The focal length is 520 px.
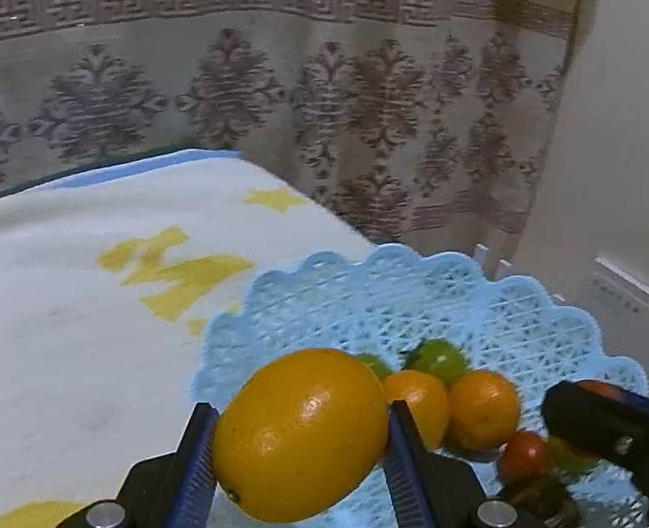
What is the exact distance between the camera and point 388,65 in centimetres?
57.3

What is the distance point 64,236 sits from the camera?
0.340m

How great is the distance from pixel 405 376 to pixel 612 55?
2.715ft

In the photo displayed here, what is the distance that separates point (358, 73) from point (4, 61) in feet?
1.282

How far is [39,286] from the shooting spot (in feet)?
0.983

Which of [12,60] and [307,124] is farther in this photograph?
[307,124]

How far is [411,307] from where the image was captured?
0.289 m

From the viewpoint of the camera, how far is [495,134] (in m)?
0.927

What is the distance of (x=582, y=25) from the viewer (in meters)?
0.782

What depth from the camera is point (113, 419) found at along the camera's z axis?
9.17 inches

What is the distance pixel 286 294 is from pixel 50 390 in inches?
5.36

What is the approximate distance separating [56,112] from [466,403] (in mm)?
448

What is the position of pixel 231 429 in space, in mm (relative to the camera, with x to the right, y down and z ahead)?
(-20, 35, 104)

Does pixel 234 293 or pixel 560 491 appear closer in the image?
pixel 560 491

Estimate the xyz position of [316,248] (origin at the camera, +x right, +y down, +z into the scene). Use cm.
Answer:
(-0.5, -1.1, 36.8)

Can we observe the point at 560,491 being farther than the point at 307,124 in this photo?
No

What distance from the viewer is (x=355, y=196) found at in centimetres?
66.7

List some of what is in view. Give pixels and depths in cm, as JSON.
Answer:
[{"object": "light blue lattice basket", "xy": [484, 308], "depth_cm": 28.6}]
